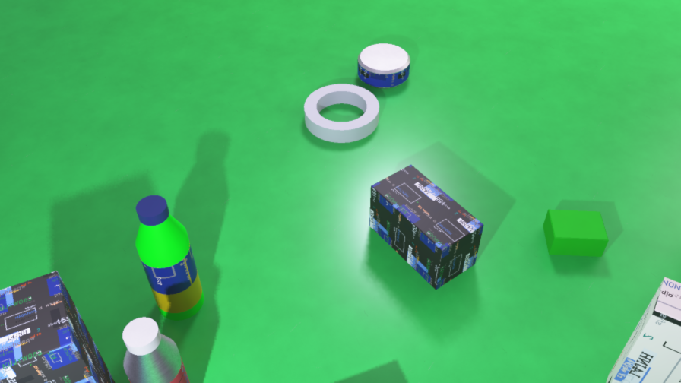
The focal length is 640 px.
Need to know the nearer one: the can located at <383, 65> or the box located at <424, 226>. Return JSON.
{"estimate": "box"}

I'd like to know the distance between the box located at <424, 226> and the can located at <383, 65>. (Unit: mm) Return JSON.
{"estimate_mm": 379}

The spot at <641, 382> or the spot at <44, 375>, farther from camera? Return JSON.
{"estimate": "spot at <641, 382>"}

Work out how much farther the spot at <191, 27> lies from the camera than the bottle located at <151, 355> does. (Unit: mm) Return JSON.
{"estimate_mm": 612}

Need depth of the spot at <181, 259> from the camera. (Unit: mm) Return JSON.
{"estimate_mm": 667}

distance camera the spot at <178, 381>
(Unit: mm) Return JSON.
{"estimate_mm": 595}

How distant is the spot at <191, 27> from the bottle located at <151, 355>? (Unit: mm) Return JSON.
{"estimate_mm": 762}

